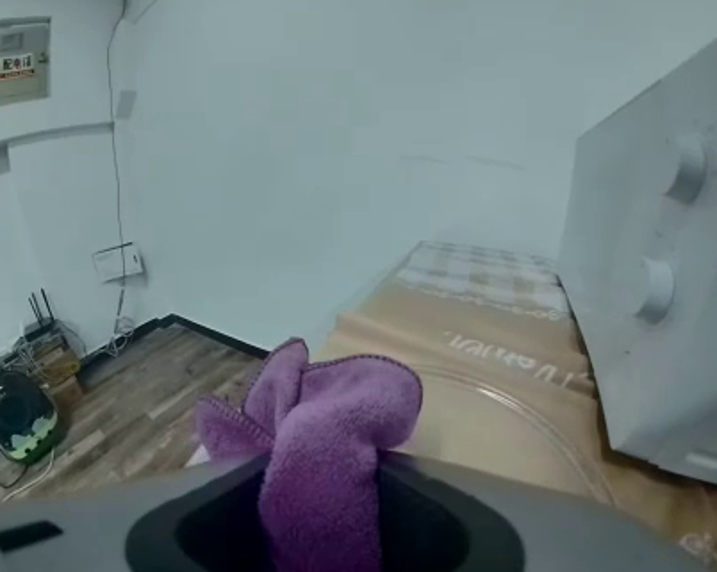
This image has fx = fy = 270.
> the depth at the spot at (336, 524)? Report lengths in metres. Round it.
0.07 metres
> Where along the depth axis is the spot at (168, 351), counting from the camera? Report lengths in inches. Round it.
56 inches
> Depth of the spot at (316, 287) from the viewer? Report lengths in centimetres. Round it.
107 centimetres
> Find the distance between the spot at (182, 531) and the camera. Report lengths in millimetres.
42 millimetres
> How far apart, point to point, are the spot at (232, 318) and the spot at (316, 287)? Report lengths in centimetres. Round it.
64 centimetres
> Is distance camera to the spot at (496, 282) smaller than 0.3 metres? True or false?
false
